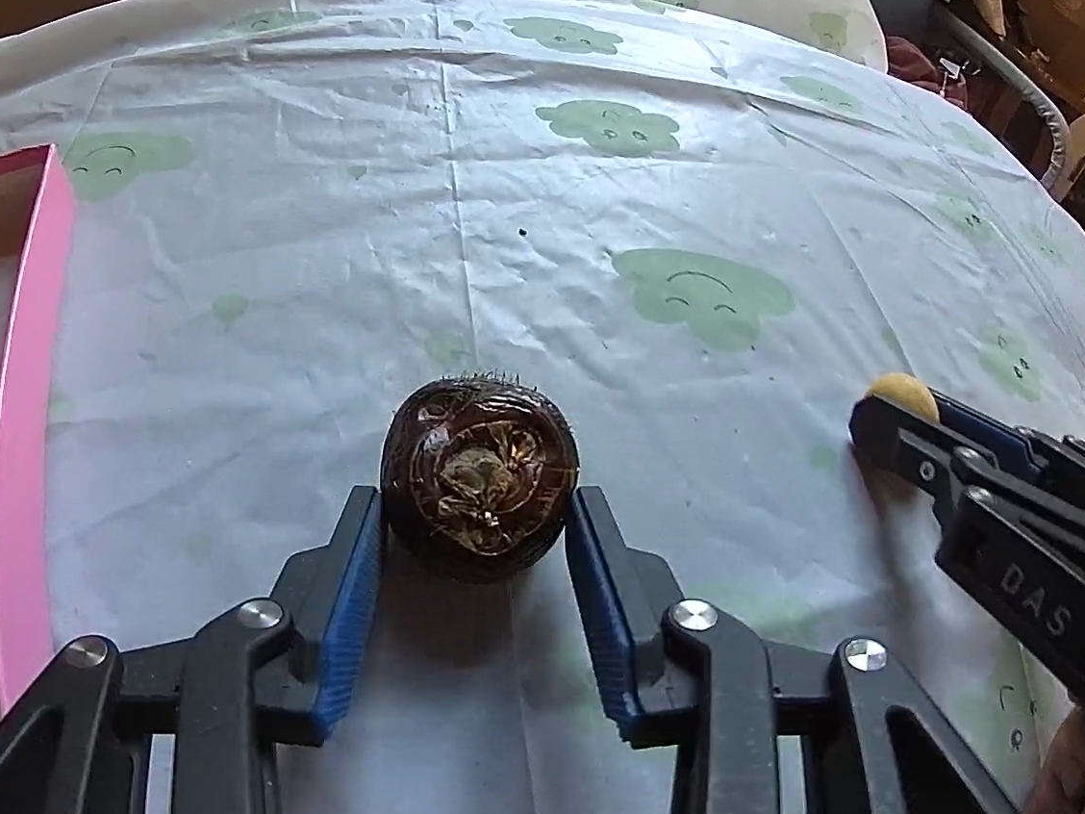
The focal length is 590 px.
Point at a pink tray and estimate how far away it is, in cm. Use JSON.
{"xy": [27, 405], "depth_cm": 11.8}
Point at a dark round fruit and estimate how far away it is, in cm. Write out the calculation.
Pixel: (479, 477)
Endpoints: (448, 576), (503, 380)
Size in the image = sqrt((503 - 448)^2 + (576 - 380)^2) = 204 px
Physical size ≈ 4.1 cm
Distance from the camera = focal length * physical size / size in the image = 590 * 4.1 / 204 = 11.9 cm
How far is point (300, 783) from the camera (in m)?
0.09
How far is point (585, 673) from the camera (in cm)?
11.5
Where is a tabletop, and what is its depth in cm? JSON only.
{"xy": [681, 174], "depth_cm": 23.3}
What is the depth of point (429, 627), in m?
0.12
